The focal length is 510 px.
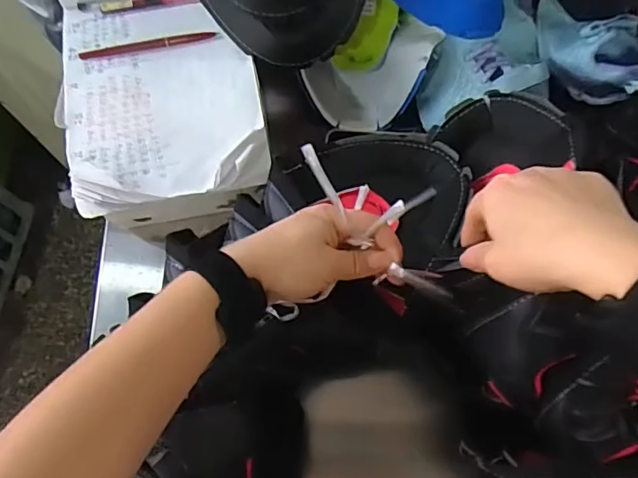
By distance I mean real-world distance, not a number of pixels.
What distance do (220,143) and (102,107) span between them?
12.7cm

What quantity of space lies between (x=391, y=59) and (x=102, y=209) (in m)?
0.35

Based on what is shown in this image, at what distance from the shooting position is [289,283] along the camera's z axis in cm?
31.9

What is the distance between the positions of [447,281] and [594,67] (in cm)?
33.7

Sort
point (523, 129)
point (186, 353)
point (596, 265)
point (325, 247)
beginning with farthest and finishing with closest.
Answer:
point (523, 129)
point (325, 247)
point (186, 353)
point (596, 265)

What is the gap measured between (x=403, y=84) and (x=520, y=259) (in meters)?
0.35

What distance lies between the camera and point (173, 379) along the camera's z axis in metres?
0.28

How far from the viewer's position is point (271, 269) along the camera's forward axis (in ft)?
1.02

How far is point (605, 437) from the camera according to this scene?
33.0cm

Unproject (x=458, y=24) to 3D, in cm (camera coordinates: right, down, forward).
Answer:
(14.2, -21.8, 53.4)

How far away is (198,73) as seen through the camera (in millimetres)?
527

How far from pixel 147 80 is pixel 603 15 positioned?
468 millimetres

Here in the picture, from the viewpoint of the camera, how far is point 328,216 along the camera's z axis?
341 millimetres

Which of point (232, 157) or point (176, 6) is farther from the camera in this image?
point (176, 6)

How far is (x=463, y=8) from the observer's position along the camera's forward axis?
0.53m

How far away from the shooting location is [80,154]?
0.49 metres

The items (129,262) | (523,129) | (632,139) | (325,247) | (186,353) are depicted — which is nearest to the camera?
(186,353)

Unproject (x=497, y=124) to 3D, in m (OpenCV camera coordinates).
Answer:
(0.160, -0.103, 0.468)

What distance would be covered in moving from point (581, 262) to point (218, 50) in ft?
1.38

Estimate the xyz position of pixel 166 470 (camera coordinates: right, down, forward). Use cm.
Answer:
(-10.3, 15.7, 33.6)

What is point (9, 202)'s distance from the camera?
3.843ft

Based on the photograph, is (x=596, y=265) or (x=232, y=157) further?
(x=232, y=157)

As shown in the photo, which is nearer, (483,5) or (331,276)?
(331,276)
